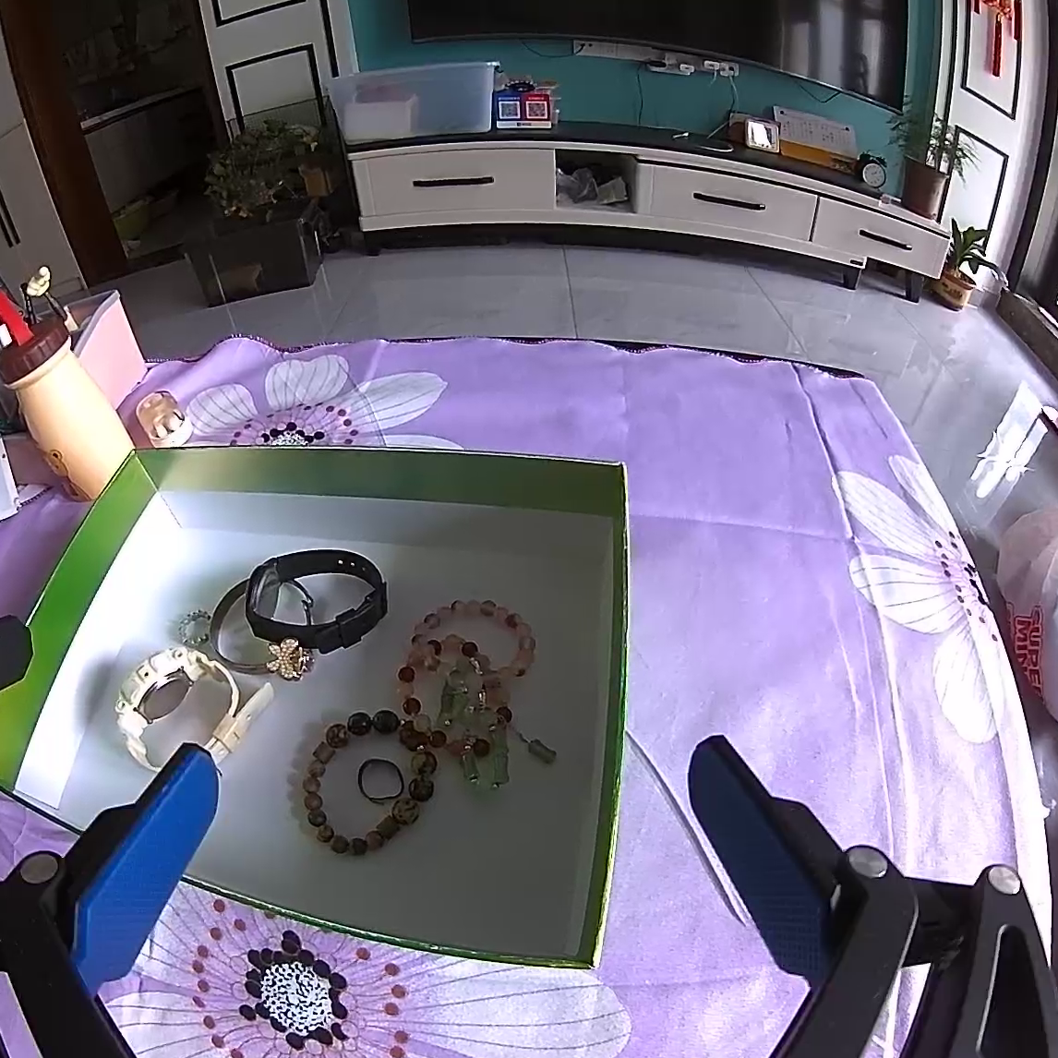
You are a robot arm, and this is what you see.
Operator: Sweeping the black watch at (x=329, y=634) farther from the cream watch at (x=160, y=684): fingers go on which side of the black watch at (x=329, y=634), left or right, in the camera view?
Robot: left
Operator: Of the black watch at (x=329, y=634) and the cream watch at (x=160, y=684), how many sit further right in the photo than the cream watch at (x=160, y=684): none or one?
Robot: one
